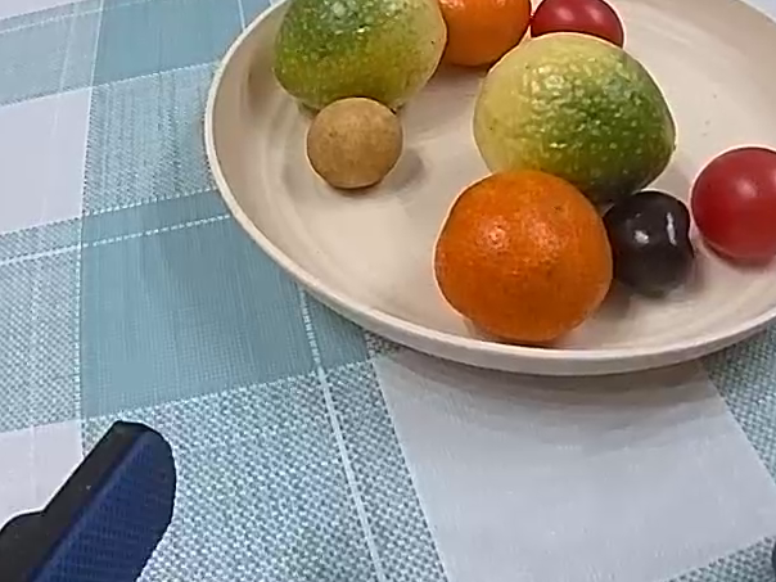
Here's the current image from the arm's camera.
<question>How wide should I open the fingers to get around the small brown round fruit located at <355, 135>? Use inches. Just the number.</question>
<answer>1.0</answer>
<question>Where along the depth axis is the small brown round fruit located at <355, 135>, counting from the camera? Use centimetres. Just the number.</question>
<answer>21.1</answer>
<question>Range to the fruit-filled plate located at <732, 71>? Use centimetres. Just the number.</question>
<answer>27.6</answer>
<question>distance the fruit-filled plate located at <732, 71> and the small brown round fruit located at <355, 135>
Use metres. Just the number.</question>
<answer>0.142</answer>
